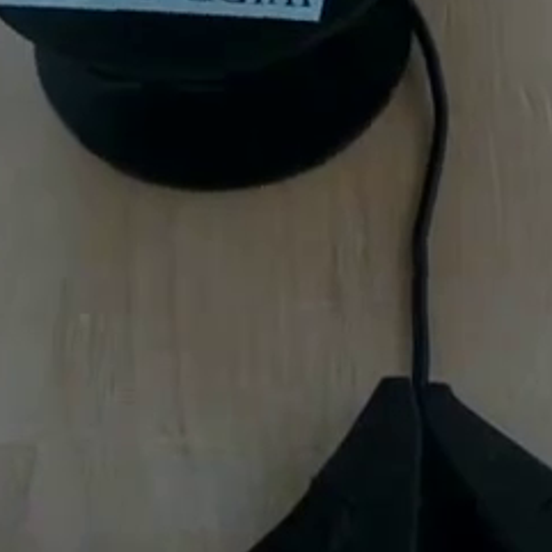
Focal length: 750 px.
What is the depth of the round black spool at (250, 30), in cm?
10.9
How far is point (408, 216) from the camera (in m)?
0.109
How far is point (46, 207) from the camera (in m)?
0.110
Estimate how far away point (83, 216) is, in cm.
11.0
